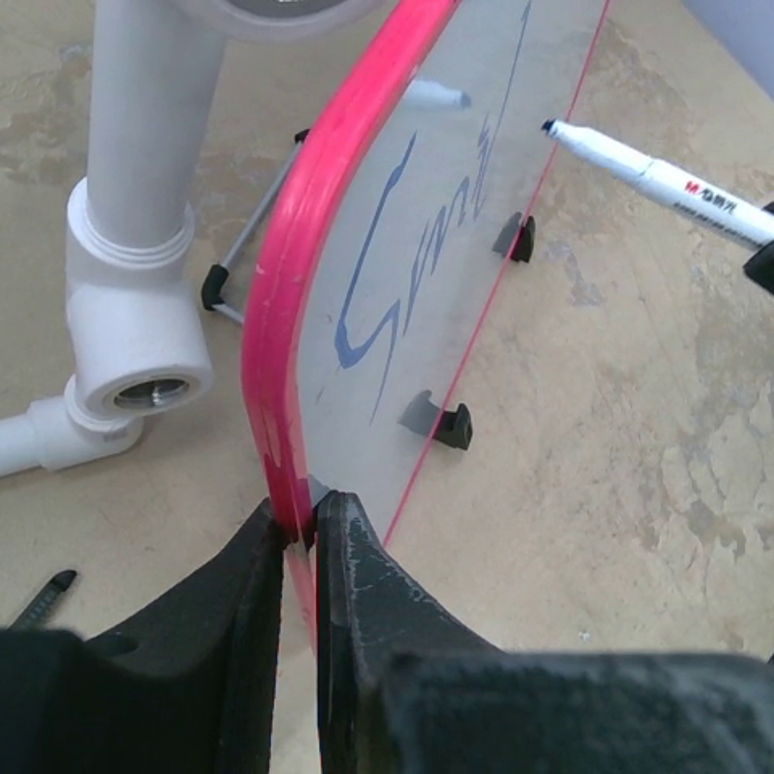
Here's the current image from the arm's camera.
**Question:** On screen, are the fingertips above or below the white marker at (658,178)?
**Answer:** below

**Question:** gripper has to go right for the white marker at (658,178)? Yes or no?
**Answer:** yes

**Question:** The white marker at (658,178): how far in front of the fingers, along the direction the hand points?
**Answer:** around 87 millimeters

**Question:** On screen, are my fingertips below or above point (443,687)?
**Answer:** above

